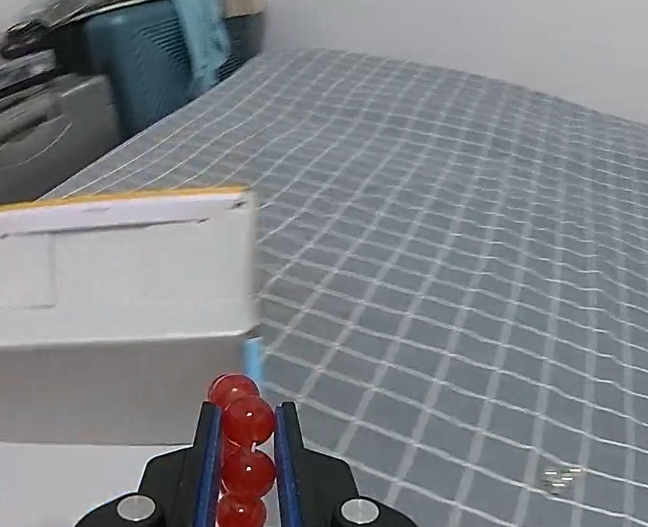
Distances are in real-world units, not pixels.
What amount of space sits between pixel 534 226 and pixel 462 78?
0.514 meters

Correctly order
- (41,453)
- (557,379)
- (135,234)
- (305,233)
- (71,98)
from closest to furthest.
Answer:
(41,453), (557,379), (135,234), (305,233), (71,98)

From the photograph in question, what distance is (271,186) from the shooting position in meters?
0.690

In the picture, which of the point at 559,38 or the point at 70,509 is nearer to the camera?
the point at 70,509

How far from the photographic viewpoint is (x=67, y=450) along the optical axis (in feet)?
1.020

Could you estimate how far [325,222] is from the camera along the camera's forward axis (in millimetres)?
611

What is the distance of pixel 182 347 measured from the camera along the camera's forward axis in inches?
10.29

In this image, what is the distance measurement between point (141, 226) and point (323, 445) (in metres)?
0.291

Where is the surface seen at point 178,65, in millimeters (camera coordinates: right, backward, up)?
(-304, -940, 440)

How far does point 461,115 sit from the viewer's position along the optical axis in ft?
2.899

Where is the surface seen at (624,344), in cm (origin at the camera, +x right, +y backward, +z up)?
(33.8, -44.6, -8.0)

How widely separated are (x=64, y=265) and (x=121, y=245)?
7.0 centimetres

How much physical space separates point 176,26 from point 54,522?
968 mm

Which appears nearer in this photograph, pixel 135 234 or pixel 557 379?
pixel 557 379

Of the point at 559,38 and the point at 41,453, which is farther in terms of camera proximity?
the point at 559,38

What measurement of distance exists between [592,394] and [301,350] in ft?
0.935

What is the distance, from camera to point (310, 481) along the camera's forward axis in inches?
3.29

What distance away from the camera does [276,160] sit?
0.757 meters

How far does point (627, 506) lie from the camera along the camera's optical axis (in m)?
0.288

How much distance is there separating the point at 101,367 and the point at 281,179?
48.6 cm

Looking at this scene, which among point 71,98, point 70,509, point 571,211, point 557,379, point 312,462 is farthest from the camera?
point 71,98

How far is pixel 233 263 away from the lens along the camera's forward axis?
483 millimetres

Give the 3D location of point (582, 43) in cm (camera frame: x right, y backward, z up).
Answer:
(59.6, -86.9, 49.5)
